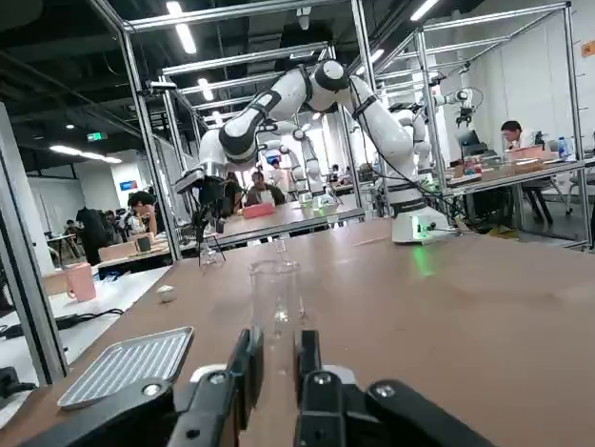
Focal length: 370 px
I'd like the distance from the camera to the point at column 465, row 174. Estimated at 2961 millimeters.
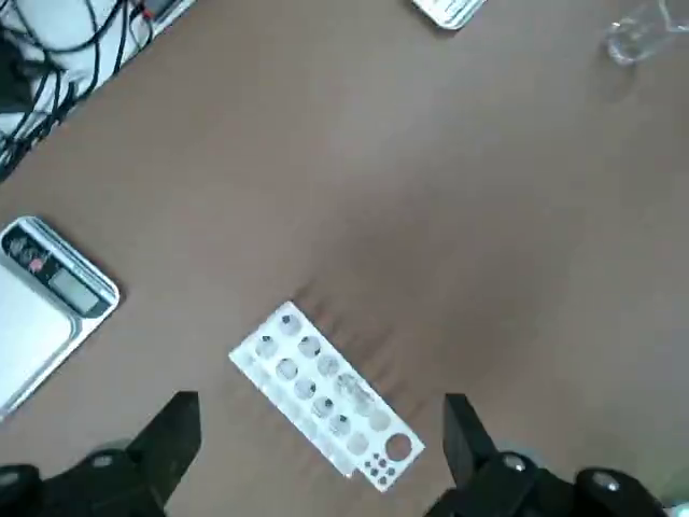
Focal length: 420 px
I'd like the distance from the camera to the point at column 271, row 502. Estimated at 521 millimeters.
